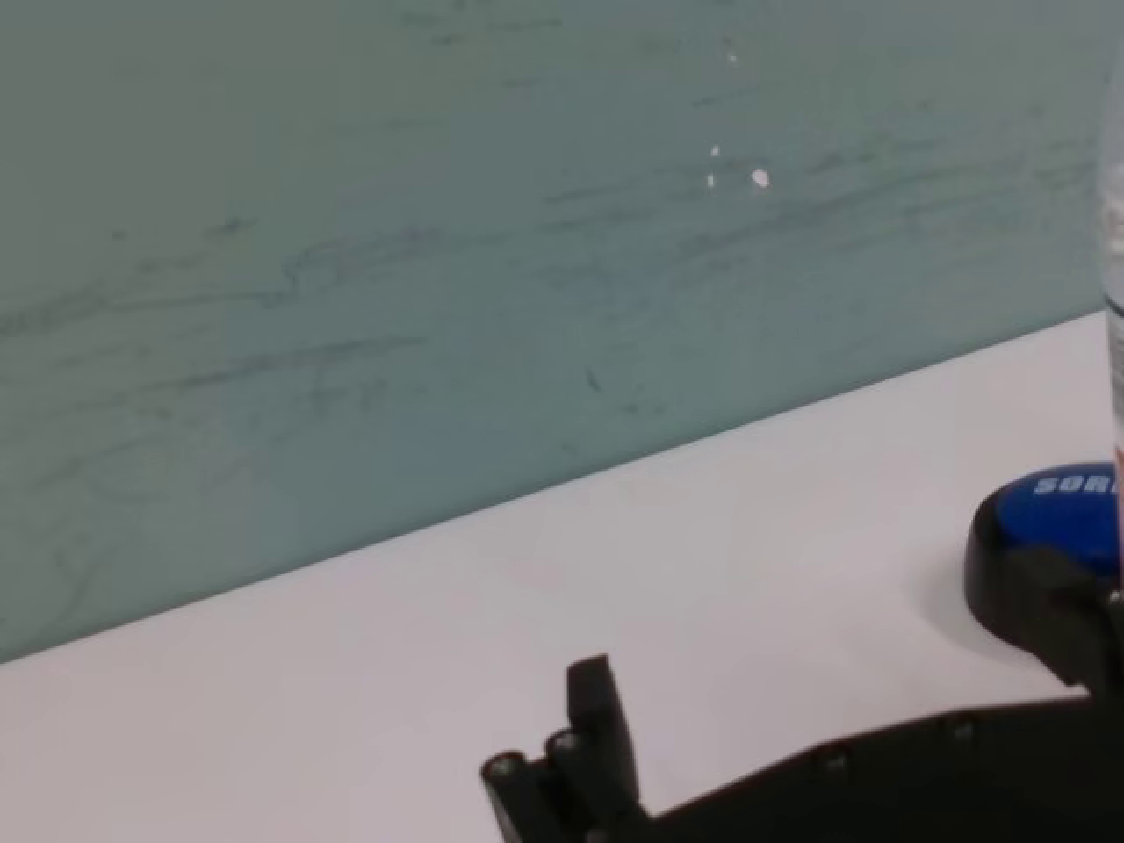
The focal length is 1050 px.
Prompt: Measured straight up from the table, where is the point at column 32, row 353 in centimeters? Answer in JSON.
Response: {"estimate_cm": 13.1}

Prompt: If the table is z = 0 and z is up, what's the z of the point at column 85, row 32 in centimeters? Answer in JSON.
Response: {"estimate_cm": 24.7}

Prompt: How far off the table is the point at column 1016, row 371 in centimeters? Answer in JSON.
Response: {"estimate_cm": 0.0}

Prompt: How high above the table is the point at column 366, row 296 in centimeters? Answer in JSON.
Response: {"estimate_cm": 11.8}

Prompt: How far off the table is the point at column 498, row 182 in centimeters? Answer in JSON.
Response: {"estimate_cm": 15.3}

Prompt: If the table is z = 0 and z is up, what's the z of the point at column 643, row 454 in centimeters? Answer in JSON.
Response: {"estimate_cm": 0.0}

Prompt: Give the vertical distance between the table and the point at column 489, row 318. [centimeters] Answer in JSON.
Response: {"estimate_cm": 9.3}

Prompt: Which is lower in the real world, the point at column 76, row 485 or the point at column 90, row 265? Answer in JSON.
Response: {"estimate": "point at column 76, row 485"}

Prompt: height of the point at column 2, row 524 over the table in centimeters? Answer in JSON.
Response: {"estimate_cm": 6.3}

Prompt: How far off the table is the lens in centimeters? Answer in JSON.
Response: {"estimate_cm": 20.8}

